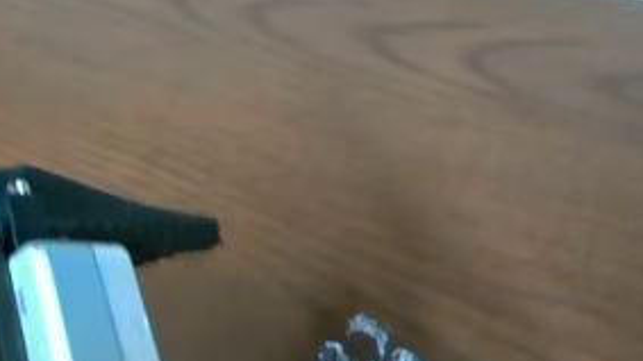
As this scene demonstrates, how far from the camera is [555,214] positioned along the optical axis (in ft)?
1.589

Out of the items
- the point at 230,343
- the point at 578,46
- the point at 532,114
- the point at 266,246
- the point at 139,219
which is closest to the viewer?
the point at 139,219

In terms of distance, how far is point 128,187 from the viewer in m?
0.559

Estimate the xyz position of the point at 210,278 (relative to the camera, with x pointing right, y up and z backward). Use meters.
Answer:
(-0.073, -0.065, -0.498)

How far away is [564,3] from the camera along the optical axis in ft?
1.991

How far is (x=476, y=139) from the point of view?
53.4 centimetres

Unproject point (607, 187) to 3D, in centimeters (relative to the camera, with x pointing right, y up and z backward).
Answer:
(19.5, -0.5, -49.1)

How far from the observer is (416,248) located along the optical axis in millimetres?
487

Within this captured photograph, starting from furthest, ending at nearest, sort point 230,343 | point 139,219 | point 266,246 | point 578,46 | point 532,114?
point 578,46, point 532,114, point 266,246, point 230,343, point 139,219

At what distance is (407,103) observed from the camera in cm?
56.6

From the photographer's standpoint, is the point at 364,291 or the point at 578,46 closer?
the point at 364,291

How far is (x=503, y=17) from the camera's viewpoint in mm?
607

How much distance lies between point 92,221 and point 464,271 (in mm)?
288

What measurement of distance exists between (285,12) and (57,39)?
0.691 feet

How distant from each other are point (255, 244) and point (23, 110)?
0.258 metres

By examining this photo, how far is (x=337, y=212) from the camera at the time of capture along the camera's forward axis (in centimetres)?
51.4

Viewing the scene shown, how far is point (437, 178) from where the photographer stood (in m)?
0.518

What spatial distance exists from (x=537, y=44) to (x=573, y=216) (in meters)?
0.167

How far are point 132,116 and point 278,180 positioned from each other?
0.147m

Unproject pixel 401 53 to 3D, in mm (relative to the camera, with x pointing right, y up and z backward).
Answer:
(66, 104, -601)

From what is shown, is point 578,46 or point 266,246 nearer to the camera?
point 266,246

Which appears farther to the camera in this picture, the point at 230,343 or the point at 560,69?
the point at 560,69
